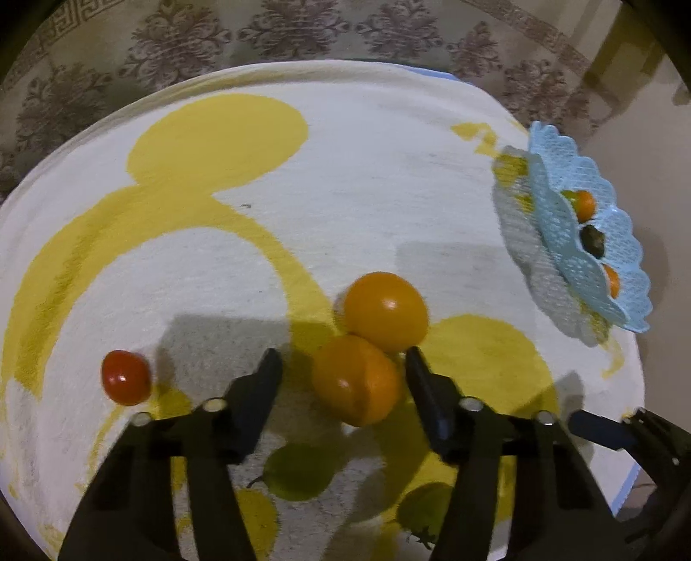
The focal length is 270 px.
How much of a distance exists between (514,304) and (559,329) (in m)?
0.054

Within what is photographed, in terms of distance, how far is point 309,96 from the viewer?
19.9 centimetres

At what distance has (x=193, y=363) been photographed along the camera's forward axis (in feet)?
0.370

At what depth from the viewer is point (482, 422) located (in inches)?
2.59

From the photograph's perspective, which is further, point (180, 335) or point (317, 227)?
point (317, 227)

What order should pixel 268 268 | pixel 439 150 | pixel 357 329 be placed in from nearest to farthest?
pixel 357 329, pixel 268 268, pixel 439 150

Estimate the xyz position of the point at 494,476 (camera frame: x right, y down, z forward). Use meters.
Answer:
(0.037, 0.047, 0.045)

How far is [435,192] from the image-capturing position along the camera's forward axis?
0.567 feet

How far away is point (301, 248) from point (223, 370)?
2.97 inches

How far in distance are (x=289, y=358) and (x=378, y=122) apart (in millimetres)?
194

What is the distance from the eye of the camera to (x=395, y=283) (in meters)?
0.116

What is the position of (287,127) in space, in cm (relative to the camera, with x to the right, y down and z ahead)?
(-4.3, -12.2, 17.8)

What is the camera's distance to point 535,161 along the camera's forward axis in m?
0.137

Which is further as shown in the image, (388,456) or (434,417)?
(388,456)

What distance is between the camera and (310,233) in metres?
0.146

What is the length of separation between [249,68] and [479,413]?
31.1 centimetres

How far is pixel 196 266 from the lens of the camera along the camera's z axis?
128mm
